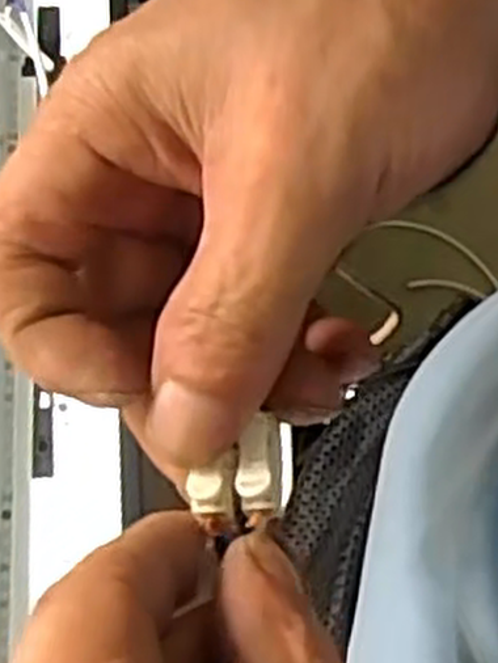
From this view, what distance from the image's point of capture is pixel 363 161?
182mm

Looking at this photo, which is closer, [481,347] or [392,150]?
[392,150]

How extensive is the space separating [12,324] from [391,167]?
0.081 meters

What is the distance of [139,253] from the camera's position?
222 millimetres

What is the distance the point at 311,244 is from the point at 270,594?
0.209 ft

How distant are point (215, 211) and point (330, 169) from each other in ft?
0.083

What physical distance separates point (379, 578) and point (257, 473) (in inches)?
3.60

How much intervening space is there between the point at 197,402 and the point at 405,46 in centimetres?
7.6

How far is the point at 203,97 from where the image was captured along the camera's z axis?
19.2cm

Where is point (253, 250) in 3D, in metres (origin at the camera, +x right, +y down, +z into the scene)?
(0.001, -0.015, 0.187)

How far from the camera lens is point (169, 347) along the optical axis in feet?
0.660

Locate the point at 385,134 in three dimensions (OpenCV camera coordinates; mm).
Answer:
(24, -35, 183)

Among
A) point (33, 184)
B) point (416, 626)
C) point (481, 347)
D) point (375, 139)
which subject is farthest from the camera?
point (481, 347)

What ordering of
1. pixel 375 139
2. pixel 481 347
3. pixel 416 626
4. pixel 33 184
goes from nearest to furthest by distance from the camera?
pixel 375 139 < pixel 33 184 < pixel 416 626 < pixel 481 347

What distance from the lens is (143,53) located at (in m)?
0.195

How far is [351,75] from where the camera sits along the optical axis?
17.9cm

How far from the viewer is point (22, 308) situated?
0.209 m

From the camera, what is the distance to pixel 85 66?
0.201 meters

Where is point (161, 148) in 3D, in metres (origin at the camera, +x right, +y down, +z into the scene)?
(-0.017, -0.036, 0.201)

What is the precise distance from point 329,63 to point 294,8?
13 millimetres

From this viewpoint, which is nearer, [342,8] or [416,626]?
[342,8]

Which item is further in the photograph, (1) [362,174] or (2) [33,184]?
(2) [33,184]

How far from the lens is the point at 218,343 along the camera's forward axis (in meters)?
0.194
